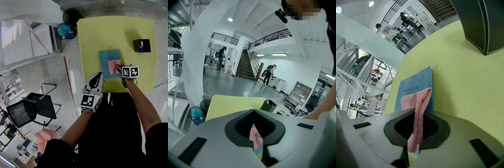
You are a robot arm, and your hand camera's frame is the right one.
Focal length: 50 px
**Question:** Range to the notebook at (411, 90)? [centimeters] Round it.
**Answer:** approx. 15cm

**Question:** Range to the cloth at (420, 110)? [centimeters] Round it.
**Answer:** approx. 9cm

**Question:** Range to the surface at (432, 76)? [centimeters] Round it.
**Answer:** approx. 13cm

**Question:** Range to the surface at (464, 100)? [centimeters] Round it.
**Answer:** approx. 7cm

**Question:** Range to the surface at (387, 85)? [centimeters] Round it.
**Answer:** approx. 213cm

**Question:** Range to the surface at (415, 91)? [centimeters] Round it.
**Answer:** approx. 14cm

